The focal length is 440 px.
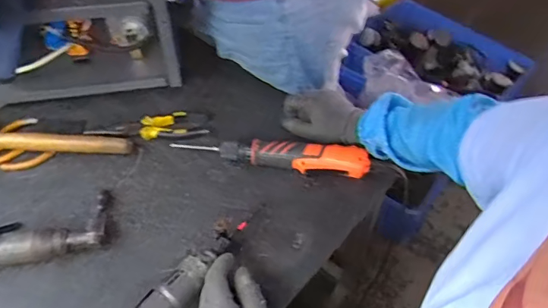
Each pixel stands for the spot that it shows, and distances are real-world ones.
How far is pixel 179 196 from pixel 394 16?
132.6 centimetres

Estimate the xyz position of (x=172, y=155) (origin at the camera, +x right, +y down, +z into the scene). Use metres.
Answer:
(-0.161, 0.003, 0.694)

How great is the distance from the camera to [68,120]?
76.4 cm

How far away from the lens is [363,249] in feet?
4.378

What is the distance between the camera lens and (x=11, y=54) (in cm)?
59.5

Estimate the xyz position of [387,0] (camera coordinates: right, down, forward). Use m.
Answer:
(0.500, -0.678, 1.932)

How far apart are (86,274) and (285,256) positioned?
262 millimetres

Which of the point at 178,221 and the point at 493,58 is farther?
the point at 493,58

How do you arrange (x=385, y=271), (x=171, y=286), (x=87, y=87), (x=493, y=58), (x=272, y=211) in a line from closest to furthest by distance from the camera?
(x=171, y=286)
(x=272, y=211)
(x=87, y=87)
(x=385, y=271)
(x=493, y=58)

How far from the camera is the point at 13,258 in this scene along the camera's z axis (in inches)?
22.19

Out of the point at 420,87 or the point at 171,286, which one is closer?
the point at 171,286

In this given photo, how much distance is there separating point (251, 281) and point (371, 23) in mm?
1424

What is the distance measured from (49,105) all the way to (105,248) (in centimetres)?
32.9

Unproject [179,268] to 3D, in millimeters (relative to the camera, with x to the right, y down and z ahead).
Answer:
(-116, 141, 537)

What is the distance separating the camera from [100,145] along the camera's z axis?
0.682m

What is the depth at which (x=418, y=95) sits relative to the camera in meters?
1.401

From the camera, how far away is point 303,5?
0.654m

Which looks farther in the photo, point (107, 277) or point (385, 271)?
point (385, 271)

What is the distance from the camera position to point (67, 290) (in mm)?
561

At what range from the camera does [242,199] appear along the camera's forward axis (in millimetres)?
649

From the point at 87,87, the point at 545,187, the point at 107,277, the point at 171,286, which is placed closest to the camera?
the point at 545,187

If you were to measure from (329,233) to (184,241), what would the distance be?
0.205 metres

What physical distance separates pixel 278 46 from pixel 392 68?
0.769 metres
